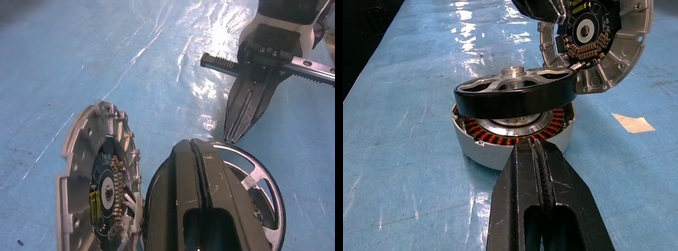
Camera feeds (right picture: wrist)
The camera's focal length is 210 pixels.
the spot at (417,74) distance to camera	28 centimeters
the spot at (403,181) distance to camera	16 centimeters
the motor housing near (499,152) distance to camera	13 centimeters
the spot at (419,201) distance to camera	14 centimeters
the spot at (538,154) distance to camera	8 centimeters
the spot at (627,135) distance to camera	18 centimeters
